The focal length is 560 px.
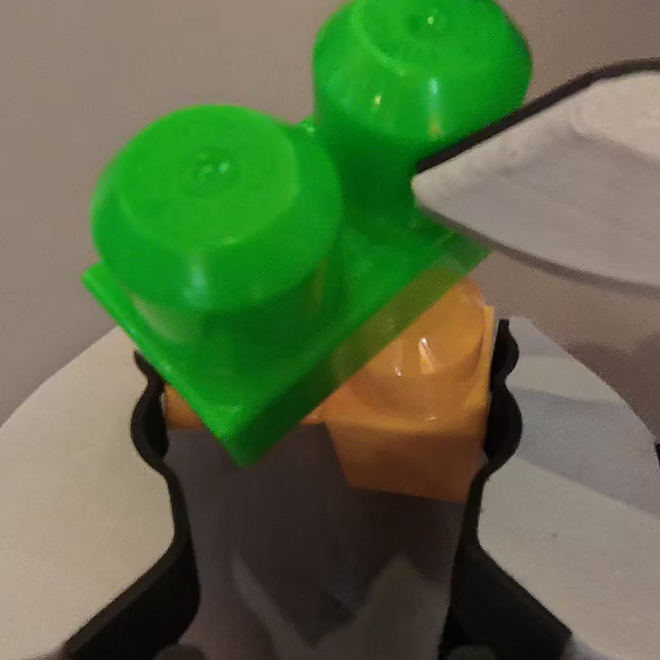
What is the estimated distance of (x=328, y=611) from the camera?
14.3cm

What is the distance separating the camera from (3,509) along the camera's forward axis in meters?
0.075

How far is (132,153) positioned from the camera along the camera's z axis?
59 mm

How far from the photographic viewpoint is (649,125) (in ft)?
0.156

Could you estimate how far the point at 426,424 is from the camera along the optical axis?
96 millimetres

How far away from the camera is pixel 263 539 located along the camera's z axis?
0.149 m

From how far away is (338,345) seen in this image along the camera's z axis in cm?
7.3

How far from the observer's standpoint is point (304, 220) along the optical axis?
57mm

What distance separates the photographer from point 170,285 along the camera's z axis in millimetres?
57
